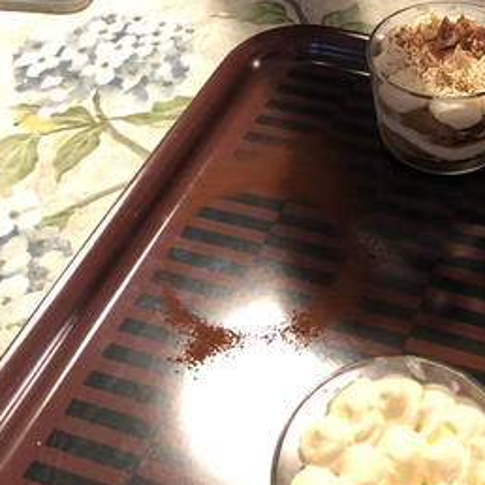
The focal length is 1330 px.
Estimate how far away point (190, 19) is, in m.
0.794
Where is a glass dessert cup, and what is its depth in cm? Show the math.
Position in the image: (446, 113)
Edges: (438, 2), (452, 173)
Size in the image = sqrt((452 - 438)^2 + (173 - 2)^2) = 172 px
Physical size ≈ 8.5 cm
Distance = focal length * physical size / size in the image = 1330 * 8.5 / 172 = 65.7 cm
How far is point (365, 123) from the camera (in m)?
0.717
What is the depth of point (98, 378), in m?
0.600
